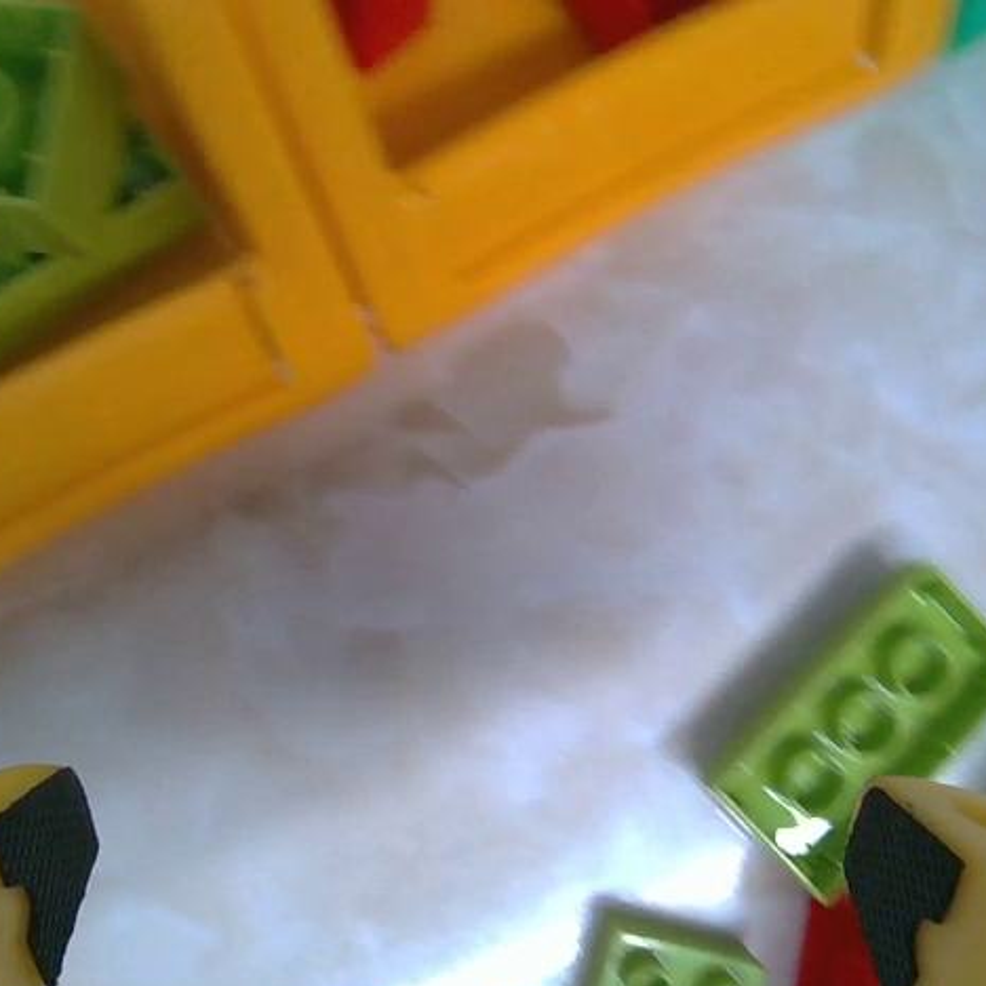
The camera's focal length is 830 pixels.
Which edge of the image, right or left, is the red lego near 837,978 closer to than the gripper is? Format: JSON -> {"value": "right"}
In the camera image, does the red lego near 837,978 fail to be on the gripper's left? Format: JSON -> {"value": "yes"}
